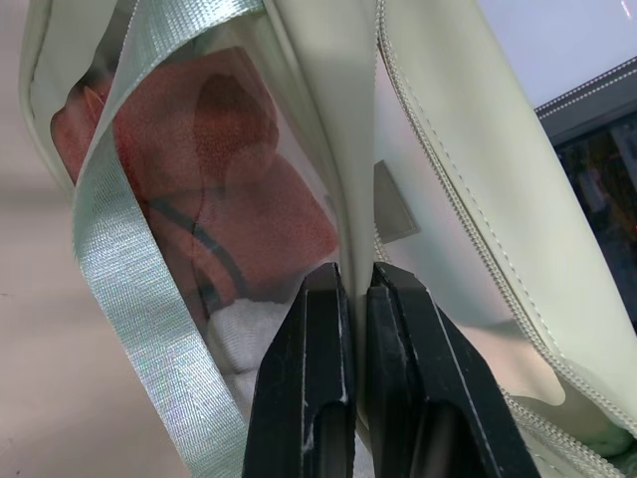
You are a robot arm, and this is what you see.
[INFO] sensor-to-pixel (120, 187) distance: 11 cm
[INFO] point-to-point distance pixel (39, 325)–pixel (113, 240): 7 cm
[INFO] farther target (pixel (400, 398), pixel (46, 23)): pixel (46, 23)
